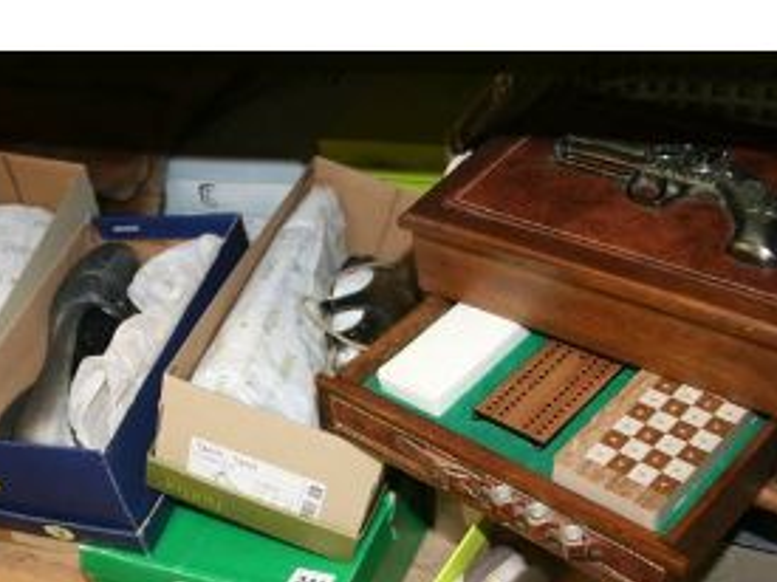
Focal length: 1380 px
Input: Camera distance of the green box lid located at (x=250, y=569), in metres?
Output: 0.931 m
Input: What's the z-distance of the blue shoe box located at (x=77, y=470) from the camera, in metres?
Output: 0.898 m
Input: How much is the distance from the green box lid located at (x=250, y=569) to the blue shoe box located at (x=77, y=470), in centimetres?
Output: 13.5 cm
